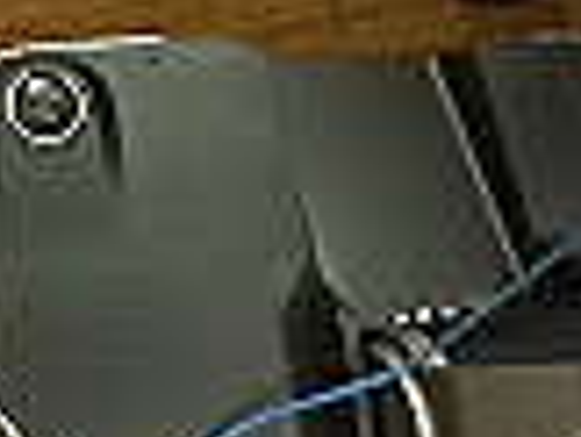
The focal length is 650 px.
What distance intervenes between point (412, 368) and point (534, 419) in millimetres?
65

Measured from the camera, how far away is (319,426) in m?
0.408

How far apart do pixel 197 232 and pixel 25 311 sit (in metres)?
0.123

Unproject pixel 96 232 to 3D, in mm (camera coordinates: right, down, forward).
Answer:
(-129, 9, 422)

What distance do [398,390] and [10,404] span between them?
9.00 inches

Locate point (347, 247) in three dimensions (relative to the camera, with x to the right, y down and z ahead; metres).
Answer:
(0.043, 0.022, 0.506)

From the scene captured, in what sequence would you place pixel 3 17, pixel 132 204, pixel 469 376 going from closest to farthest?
pixel 469 376 → pixel 132 204 → pixel 3 17

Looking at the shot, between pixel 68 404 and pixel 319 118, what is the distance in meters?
0.301

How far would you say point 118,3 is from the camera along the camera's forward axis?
0.778 meters

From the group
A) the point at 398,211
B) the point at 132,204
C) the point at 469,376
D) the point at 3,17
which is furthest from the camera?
the point at 3,17

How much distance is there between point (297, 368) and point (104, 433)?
5.04 inches

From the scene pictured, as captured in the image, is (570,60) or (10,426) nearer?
(10,426)

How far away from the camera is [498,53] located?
1.931ft

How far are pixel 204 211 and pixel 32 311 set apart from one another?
0.132 m

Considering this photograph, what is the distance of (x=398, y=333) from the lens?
15.30 inches

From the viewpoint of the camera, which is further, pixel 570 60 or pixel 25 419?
pixel 570 60

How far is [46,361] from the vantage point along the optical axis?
0.387 m

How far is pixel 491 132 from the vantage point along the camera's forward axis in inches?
22.32

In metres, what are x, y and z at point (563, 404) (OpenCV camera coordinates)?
(0.128, 0.088, 0.315)

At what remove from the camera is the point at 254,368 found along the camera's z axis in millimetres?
415

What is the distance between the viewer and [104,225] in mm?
425

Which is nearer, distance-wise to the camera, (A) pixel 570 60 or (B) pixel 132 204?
(B) pixel 132 204

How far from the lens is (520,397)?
33.1 cm
